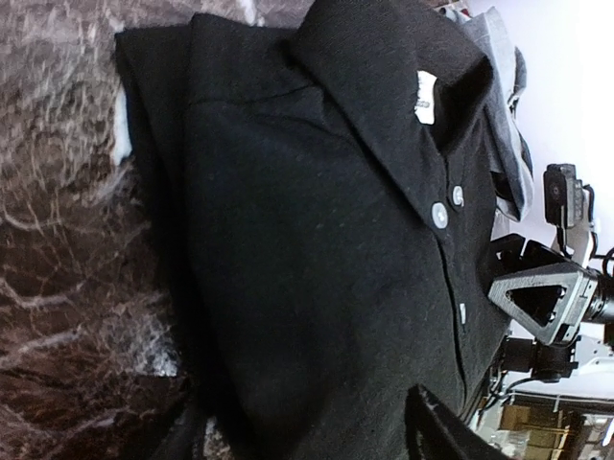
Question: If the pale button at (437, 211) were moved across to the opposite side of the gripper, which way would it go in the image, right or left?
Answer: left

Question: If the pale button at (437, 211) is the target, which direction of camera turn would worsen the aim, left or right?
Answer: left

